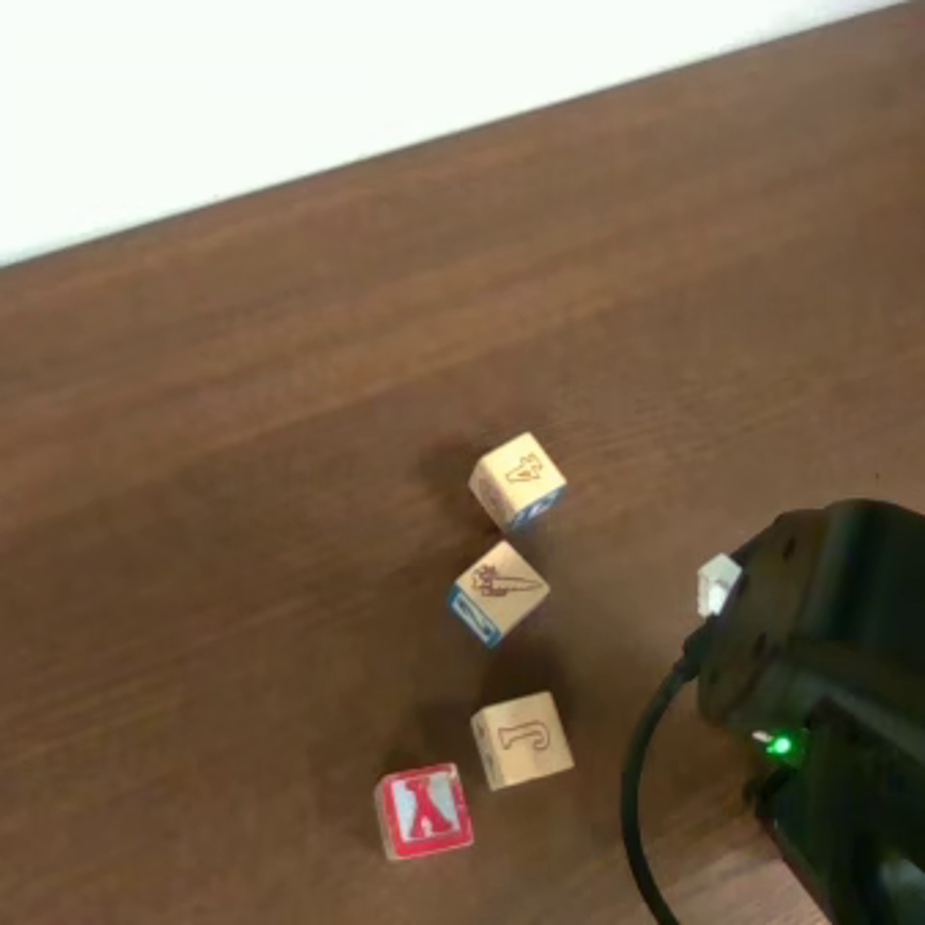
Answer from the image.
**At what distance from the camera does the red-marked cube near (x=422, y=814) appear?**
33.8 cm.

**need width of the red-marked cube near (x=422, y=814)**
3.3 cm.

